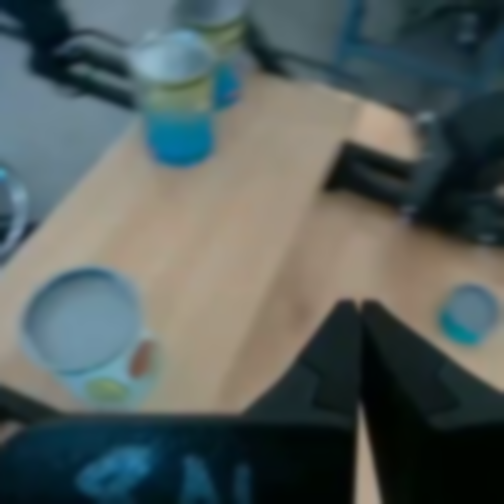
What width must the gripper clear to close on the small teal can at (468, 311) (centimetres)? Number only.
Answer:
6.2
